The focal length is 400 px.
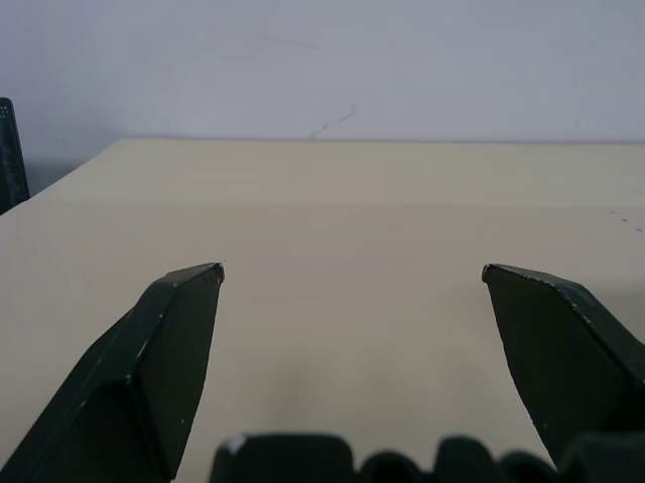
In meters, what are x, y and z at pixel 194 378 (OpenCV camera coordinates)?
(-0.026, 0.028, 0.080)

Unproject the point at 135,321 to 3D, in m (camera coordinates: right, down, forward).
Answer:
(-0.031, 0.013, 0.066)

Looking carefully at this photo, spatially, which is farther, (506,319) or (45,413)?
(506,319)

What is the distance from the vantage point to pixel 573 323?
2.74 inches

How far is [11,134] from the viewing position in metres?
0.481

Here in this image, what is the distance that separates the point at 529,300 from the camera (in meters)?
0.083

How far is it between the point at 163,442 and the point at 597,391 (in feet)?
0.236

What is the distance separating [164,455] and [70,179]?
47.5cm

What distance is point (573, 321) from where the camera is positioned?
7.0cm

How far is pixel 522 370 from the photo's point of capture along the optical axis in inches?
3.32

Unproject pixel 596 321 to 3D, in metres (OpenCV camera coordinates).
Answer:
(0.047, 0.014, 0.067)

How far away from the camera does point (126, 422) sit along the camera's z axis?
0.061 m

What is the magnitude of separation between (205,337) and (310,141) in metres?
0.512

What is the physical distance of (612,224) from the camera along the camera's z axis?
349mm

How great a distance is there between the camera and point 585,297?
0.072 m

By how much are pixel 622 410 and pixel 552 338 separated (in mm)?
17

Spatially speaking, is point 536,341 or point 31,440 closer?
point 31,440

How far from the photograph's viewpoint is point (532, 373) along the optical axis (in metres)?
0.081

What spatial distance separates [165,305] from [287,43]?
19.42 inches

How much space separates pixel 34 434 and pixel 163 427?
0.061 ft
